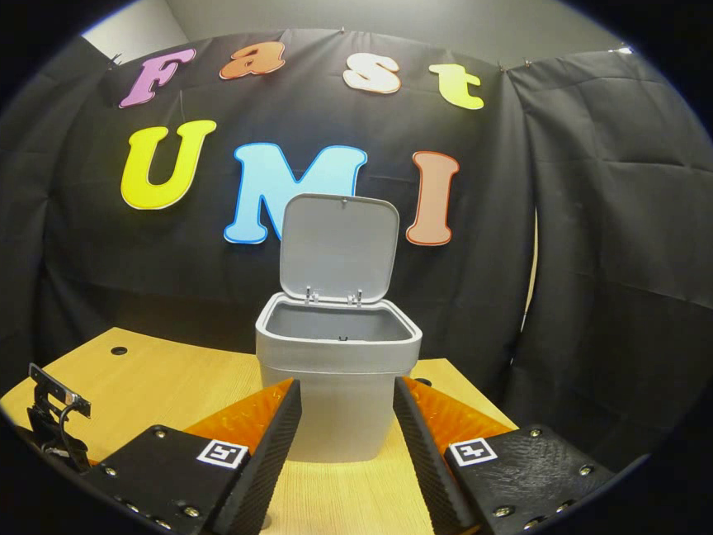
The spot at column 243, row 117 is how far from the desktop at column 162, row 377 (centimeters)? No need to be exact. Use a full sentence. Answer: The 3D distance between the desktop at column 162, row 377 and the spot at column 243, row 117 comes to 78 cm.
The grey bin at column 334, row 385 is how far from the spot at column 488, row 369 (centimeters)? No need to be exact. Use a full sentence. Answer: The 3D distance between the spot at column 488, row 369 and the grey bin at column 334, row 385 comes to 82 cm.
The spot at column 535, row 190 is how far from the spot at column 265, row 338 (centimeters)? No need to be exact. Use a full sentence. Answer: The 3D distance between the spot at column 265, row 338 and the spot at column 535, row 190 comes to 88 cm.
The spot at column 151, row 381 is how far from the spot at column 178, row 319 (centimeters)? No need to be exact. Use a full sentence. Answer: The 3D distance between the spot at column 178, row 319 and the spot at column 151, row 381 comes to 28 cm.
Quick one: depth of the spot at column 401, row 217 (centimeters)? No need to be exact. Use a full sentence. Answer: Along the camera's viewing axis, the spot at column 401, row 217 is 70 cm out.
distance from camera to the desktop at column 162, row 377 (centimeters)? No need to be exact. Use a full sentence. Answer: Seen from the camera, the desktop at column 162, row 377 lies at a depth of 41 cm.
